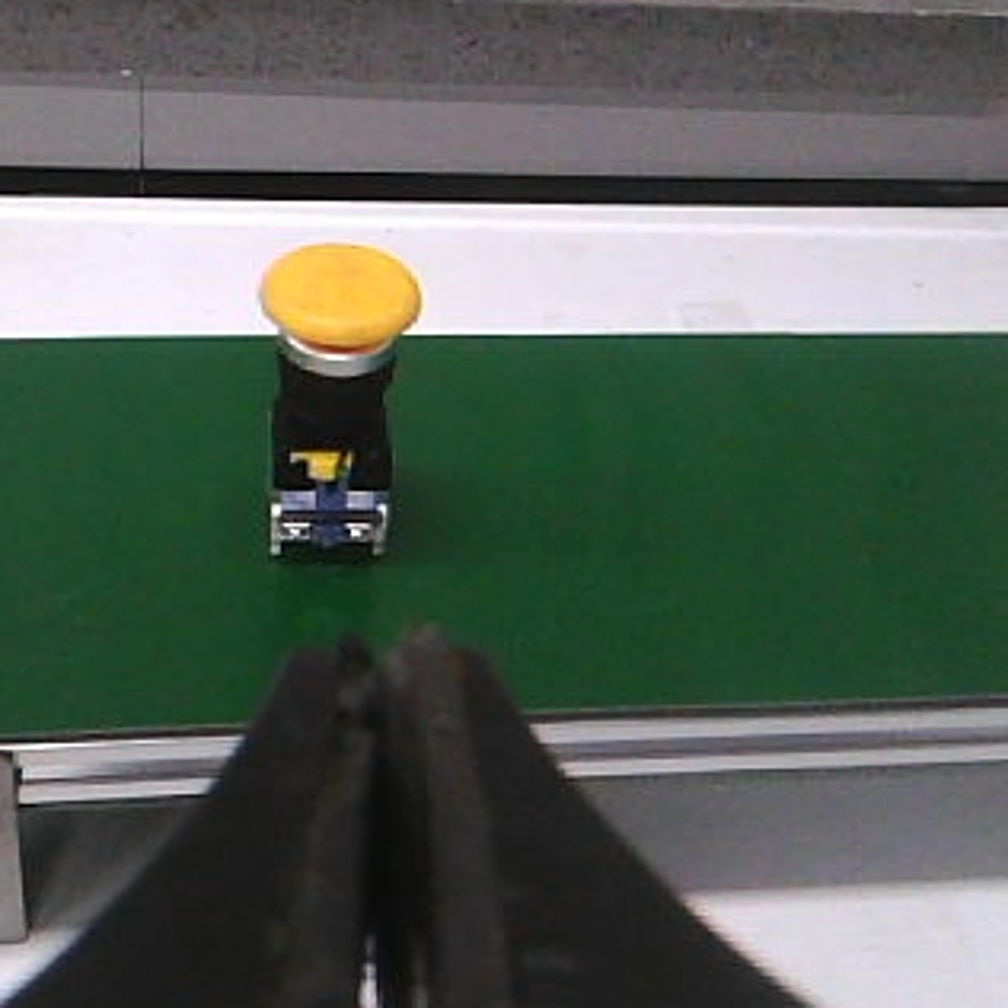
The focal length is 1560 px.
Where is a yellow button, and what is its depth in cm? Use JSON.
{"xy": [330, 295], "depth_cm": 36.2}
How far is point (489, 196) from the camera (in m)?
0.679
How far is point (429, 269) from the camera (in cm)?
63.1
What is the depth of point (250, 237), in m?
0.639
